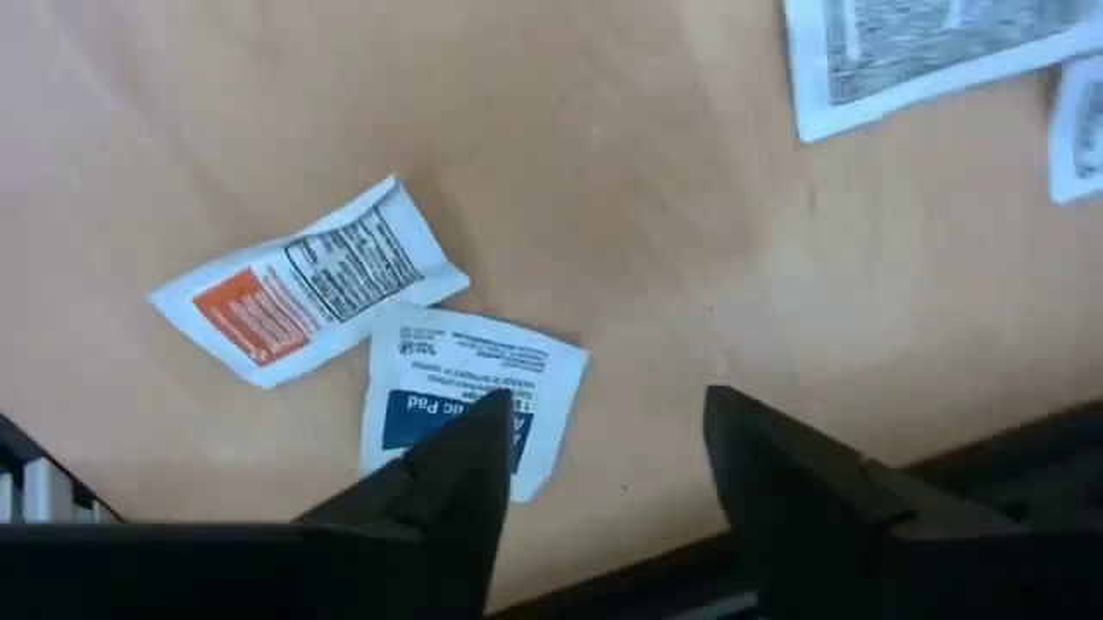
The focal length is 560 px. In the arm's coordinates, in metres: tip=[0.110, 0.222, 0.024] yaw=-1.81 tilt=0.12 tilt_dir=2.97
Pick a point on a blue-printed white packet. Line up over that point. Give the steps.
Blue-printed white packet: at (450, 355)
Spot straight below the gripper: (597, 344)
Error right in the image ≈ -0.035 m
Error up in the image ≈ -0.001 m
Image right, in the arm's axes = (cos(yaw), sin(yaw)) = (cos(-1.81), sin(-1.81)) = (-0.237, -0.972)
Image up, in the arm's axes = (-sin(yaw), cos(yaw)) = (0.972, -0.237)
Move = error right × image right + error up × image up = -0.035 × (-0.237, -0.972) + (-0.001) × (0.972, -0.237) = (0.007, 0.034) m
Target = tip + move = (0.110, 0.222) + (0.007, 0.034) = (0.117, 0.256) m
Length of the move = √(0.007² + 0.034²) = 0.035 m
Lined up already (within 0.02 m)? 0.035 ≥ 0.02, so no
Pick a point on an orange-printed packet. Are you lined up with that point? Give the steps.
Orange-printed packet: at (278, 307)
Spot straight below the gripper: (597, 344)
Error right in the image ≈ -0.071 m
Error up in the image ≈ 0.013 m
Image right, in the arm's axes = (cos(yaw), sin(yaw)) = (cos(-1.81), sin(-1.81)) = (-0.237, -0.972)
Image up, in the arm's axes = (-sin(yaw), cos(yaw)) = (0.972, -0.237)
Move = error right × image right + error up × image up = -0.071 × (-0.237, -0.972) + 0.013 × (0.972, -0.237) = (0.029, 0.066) m
Target = tip + move = (0.110, 0.222) + (0.029, 0.066) = (0.139, 0.288) m
Length of the move = √(0.029² + 0.066²) = 0.072 m
Lined up (within 0.02 m)? 0.072 ≥ 0.02, so no
